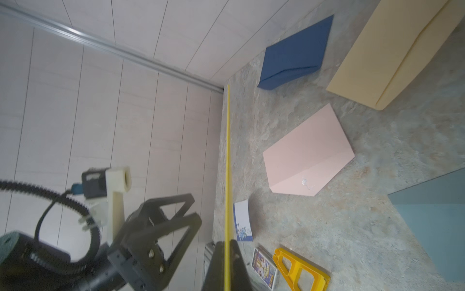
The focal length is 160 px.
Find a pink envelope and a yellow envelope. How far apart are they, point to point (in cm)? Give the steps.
Pink envelope: at (307, 157), depth ≈ 39.7 cm
Yellow envelope: at (407, 29), depth ≈ 26.8 cm
Gap in the image plane ≈ 22.1 cm
Depth gap = 39.7 - 26.8 = 12.9 cm
Total distance = √(gap in the image plane² + depth gap²) = √(22.1² + 12.9²) = 25.6 cm
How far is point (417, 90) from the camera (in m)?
0.253
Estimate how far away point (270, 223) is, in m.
0.475
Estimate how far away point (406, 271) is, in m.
0.244
